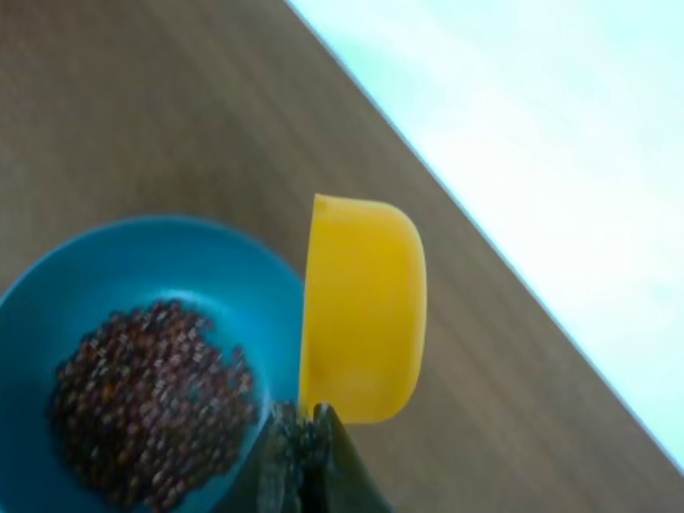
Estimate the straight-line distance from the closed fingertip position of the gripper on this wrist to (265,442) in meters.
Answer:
0.023

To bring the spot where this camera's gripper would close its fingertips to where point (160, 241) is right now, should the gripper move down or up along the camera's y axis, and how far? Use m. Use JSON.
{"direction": "up", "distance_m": 0.043}

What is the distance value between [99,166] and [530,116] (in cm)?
35.1

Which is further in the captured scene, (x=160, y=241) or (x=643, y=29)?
(x=643, y=29)

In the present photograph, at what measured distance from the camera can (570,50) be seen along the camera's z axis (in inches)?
13.70

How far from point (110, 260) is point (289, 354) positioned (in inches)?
4.52

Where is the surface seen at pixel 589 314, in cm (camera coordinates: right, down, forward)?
(22.8, 5.4, 44.4)

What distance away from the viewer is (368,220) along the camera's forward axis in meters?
0.118

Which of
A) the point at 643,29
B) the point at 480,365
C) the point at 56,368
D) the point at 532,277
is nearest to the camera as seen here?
the point at 56,368

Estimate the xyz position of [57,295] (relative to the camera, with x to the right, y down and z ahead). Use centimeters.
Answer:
(-15.0, 2.1, 23.3)

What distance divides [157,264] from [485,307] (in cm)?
30.4

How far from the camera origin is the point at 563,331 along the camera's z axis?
1.548 feet

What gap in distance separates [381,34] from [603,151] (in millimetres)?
228

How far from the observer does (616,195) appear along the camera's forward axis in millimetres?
377

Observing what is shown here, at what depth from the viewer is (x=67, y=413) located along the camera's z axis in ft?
0.778

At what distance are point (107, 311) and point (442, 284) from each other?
0.939 ft

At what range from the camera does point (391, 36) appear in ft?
1.462

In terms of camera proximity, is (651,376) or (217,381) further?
(651,376)

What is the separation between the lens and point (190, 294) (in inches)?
11.39

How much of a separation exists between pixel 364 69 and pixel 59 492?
44.4cm

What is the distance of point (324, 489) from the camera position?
6.1 centimetres

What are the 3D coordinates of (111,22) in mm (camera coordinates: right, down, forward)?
(-212, -216, 408)

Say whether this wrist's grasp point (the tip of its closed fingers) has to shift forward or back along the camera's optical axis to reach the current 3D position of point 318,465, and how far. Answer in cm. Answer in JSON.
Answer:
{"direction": "back", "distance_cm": 2.6}

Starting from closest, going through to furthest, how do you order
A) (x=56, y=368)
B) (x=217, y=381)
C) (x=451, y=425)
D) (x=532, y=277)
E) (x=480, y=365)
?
1. (x=56, y=368)
2. (x=217, y=381)
3. (x=451, y=425)
4. (x=480, y=365)
5. (x=532, y=277)

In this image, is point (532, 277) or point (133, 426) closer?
point (133, 426)

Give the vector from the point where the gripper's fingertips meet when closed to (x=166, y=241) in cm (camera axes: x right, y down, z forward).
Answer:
(-9.3, -4.3, 16.1)

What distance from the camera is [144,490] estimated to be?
0.241 m
